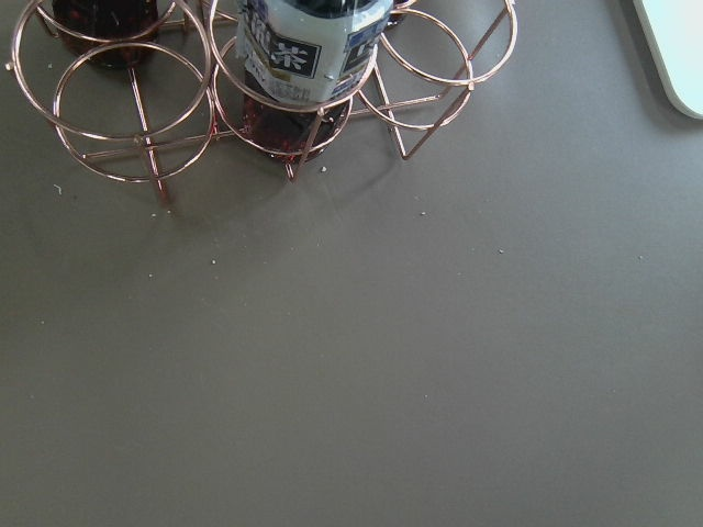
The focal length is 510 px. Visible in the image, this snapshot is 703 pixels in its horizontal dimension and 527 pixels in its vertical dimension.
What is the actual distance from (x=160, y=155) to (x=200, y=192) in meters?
0.04

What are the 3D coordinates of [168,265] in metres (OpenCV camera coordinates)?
(-0.120, -0.001, 0.336)

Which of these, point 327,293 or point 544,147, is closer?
point 327,293

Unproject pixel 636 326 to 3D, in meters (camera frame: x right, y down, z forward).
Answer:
(0.230, 0.049, 0.413)

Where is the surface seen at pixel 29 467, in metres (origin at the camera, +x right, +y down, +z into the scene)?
(-0.190, 0.118, 0.298)

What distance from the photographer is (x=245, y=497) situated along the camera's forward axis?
1.061ft

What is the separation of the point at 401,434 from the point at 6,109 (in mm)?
338

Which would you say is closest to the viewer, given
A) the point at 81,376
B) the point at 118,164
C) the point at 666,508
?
the point at 81,376

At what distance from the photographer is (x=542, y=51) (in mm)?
435

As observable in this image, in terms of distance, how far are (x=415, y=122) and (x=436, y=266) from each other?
11.3 centimetres

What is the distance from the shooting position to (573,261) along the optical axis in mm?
409

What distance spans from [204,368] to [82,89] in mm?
204

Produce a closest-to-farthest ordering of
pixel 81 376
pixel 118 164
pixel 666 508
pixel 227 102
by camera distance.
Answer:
pixel 81 376 < pixel 118 164 < pixel 227 102 < pixel 666 508

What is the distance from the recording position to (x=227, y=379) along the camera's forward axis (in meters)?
0.33

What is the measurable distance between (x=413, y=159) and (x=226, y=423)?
0.23m

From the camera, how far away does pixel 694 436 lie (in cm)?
40.9

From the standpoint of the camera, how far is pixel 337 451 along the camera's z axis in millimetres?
341

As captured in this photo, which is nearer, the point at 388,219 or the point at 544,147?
the point at 388,219

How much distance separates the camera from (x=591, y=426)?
38.9 cm

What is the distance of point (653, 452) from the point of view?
39.7 centimetres

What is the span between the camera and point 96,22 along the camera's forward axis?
0.29 meters

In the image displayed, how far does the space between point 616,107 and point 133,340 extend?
1.412ft

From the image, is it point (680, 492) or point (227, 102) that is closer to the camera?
point (227, 102)
